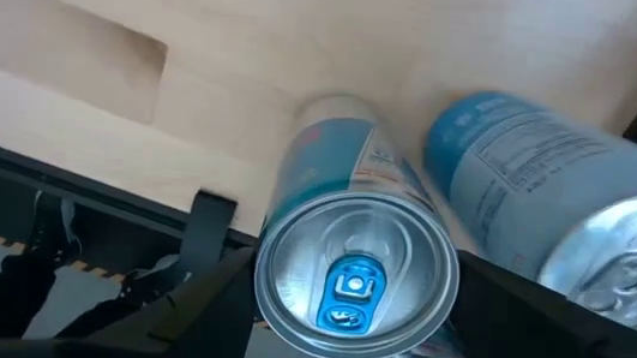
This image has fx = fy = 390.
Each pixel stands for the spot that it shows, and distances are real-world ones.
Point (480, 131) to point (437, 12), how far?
Roughly 66 mm.
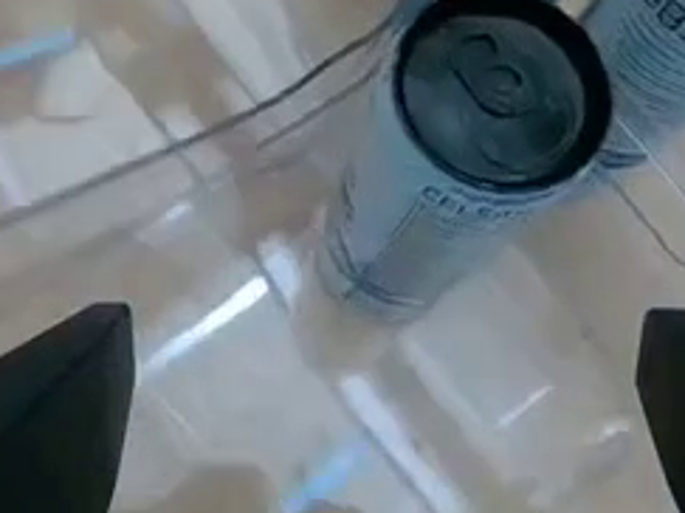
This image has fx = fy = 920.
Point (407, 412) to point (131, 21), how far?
Roughly 199 mm.
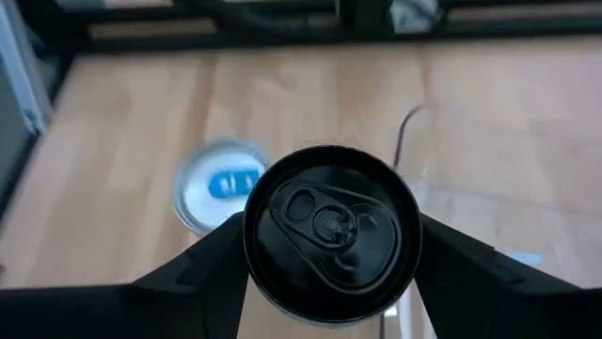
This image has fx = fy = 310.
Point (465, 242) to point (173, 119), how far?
Roughly 324 mm.
